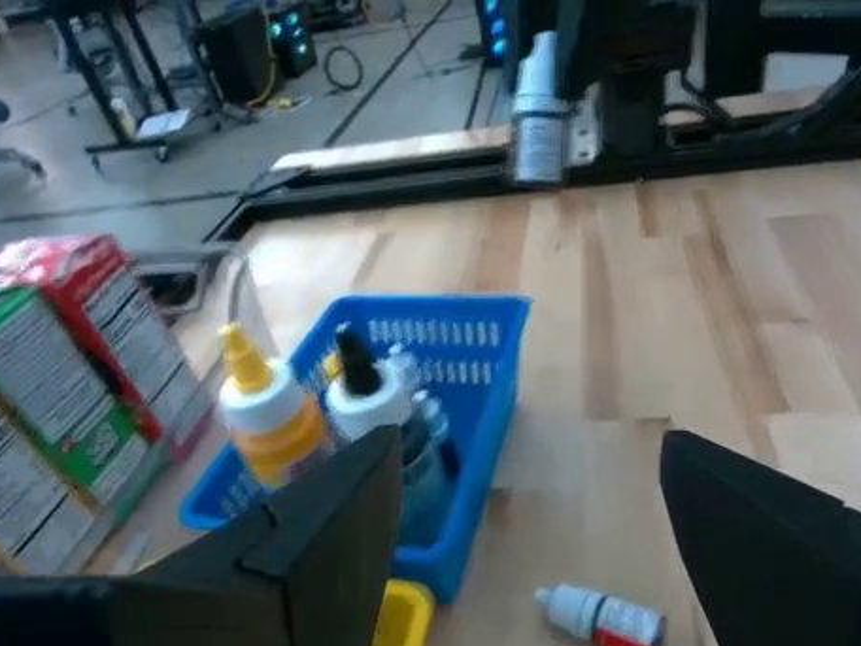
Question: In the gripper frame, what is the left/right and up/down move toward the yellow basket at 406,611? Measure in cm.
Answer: left: 3.3 centimeters, down: 9.0 centimeters

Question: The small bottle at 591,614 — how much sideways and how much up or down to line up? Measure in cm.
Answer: right: 3.1 centimeters, down: 11.0 centimeters

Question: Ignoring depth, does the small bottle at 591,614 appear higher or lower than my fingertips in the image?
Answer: lower

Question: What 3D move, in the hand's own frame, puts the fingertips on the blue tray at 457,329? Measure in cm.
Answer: left: 2.1 centimeters, down: 4.8 centimeters, forward: 21.4 centimeters

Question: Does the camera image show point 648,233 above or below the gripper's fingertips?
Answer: above

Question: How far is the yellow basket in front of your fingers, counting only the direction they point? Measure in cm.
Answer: ~5.6 centimeters

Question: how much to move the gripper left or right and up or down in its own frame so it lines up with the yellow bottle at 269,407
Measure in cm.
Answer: left: 8.6 centimeters, down: 4.1 centimeters

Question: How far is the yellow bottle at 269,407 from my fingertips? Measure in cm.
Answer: ~14.0 centimeters

